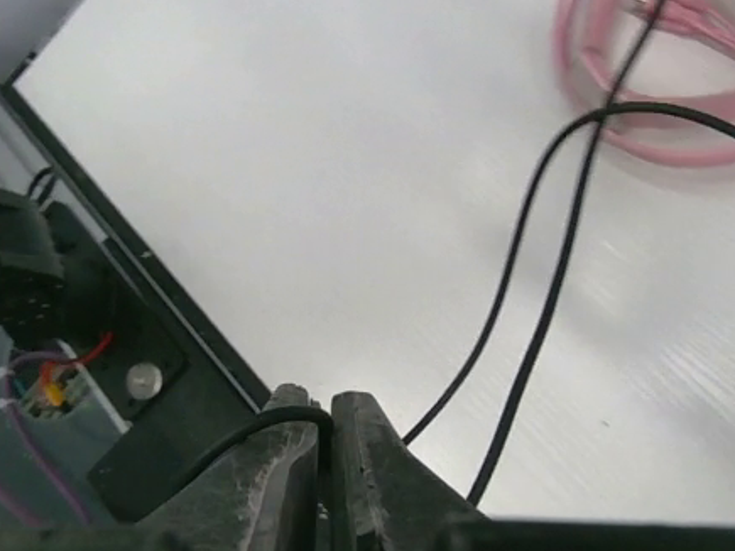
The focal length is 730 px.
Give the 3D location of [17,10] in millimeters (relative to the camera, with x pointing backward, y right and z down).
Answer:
(-678, -329, -248)

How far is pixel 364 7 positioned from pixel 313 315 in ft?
0.775

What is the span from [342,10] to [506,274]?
0.246 m

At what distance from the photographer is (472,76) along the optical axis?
517 millimetres

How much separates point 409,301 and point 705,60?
23.9 centimetres

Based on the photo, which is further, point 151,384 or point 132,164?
point 132,164

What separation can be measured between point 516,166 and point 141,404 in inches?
12.62

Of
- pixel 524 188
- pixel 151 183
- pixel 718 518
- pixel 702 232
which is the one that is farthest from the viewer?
pixel 151 183

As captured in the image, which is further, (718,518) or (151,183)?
(151,183)

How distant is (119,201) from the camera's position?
59.7 cm

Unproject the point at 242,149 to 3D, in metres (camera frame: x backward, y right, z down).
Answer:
(-0.567, -0.098, -0.097)

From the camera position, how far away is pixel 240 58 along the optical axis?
587 millimetres

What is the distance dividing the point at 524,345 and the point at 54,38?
0.507 m

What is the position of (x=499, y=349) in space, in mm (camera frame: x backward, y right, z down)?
(-469, 84, 47)

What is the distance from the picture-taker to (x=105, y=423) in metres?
0.552

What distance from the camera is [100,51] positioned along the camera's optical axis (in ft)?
2.097

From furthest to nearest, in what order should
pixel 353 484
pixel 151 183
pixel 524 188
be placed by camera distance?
pixel 151 183 > pixel 524 188 > pixel 353 484

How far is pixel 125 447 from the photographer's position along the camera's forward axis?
1.765 ft

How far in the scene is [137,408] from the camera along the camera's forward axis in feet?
1.763

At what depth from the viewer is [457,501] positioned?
0.088 m

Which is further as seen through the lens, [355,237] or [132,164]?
[132,164]

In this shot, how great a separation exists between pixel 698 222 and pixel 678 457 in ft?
0.460

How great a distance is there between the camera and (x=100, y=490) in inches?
21.14
